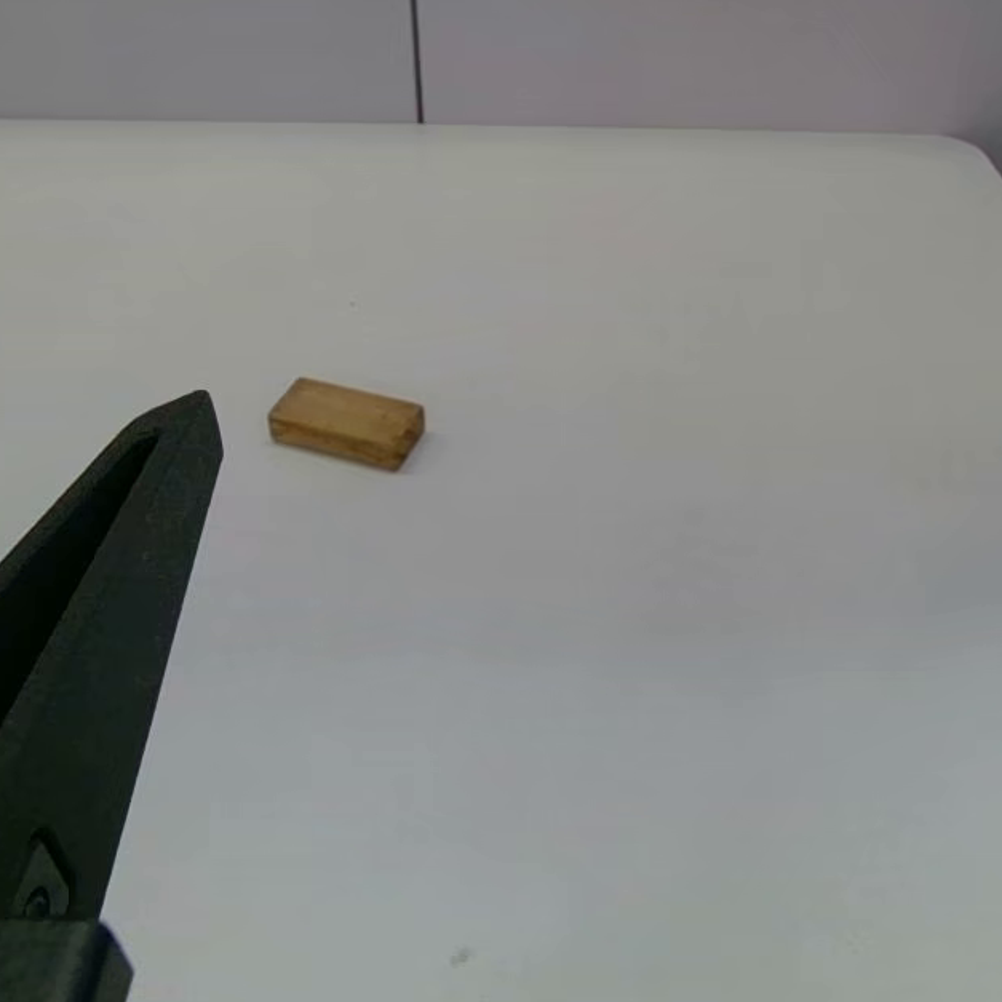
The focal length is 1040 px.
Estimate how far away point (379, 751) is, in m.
0.302
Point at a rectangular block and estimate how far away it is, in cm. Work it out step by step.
Position in the image: (349, 422)
Edge pixels: (275, 404), (416, 440)
Size in the image = √((416 − 275)² + (440 − 404)²) = 146 px
Real size ≈ 5.9 cm
Depth = focal length × real size / size in the image = 1040 × 5.9 / 146 = 42.0 cm
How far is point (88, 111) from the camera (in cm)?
66.2
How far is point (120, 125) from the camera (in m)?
0.665
